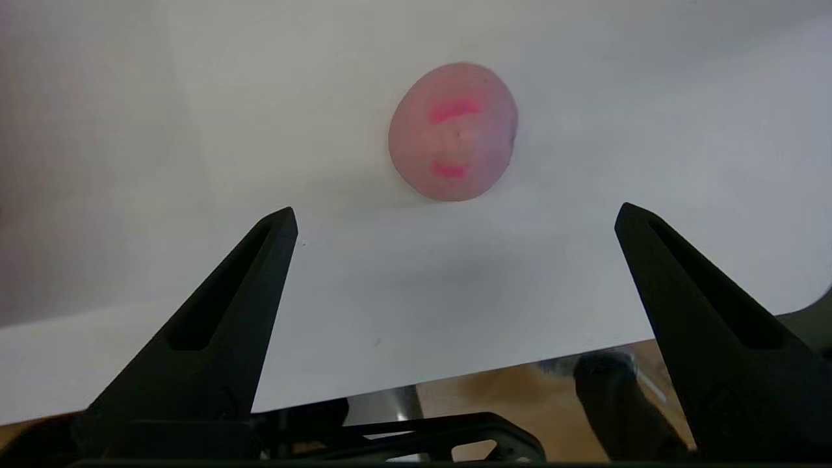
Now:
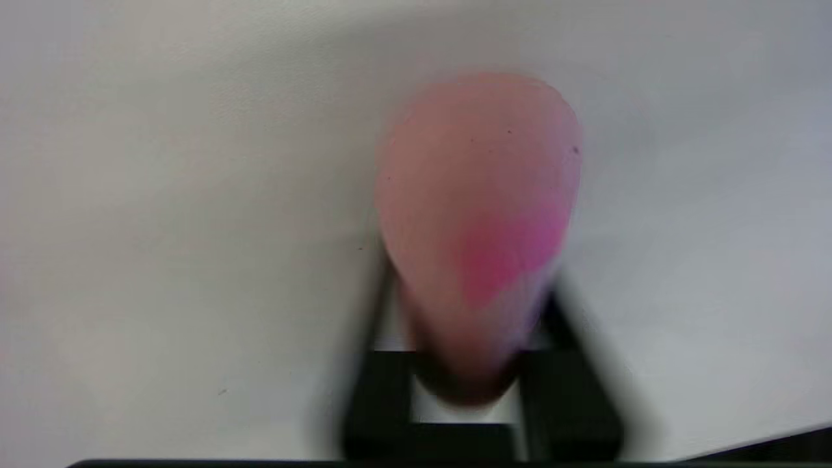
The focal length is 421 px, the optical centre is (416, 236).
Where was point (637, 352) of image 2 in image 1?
[565, 270]
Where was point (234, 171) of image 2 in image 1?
[317, 113]
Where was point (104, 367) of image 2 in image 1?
[213, 237]
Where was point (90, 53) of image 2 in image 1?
[256, 43]
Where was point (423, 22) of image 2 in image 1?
[429, 40]
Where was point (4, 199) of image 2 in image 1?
[190, 119]
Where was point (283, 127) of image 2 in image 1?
[348, 91]
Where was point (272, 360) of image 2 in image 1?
[319, 245]
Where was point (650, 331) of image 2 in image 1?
[573, 254]
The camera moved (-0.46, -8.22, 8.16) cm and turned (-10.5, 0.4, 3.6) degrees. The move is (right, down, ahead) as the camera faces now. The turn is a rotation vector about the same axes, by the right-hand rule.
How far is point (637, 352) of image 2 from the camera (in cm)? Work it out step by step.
In image 1: (565, 270)
Lens distortion: small
With the camera's turn undone = (565, 270) rotated by (10.5, -0.4, -3.6) degrees = (562, 183)
Shift in y = 183 − 352 = -169 px
Pixels from centre = 183 − 236 = -53 px
Depth = (focal length × move down − pixels from centre × move ahead) ÷ shift = (421 × (-8.22) − (-53) × 8.16) ÷ (-169) = (-3460.62 − (-432.48)) ÷ (-169) = -3028.14 ÷ (-169) = 17.9 cm
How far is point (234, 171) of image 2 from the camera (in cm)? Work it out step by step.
In image 1: (317, 113)
Lens distortion: small
With the camera's turn undone = (317, 113) rotated by (10.5, -0.4, -3.6) degrees = (296, 31)
Shift in y = 31 − 171 = -140 px
Pixels from centre = 31 − 236 = -205 px
Depth = (focal length × move down − pixels from centre × move ahead) ÷ shift = (421 × (-8.22) − (-205) × 8.16) ÷ (-140) = (-3460.62 − (-1672.8)) ÷ (-140) = -1787.82 ÷ (-140) = 12.8 cm
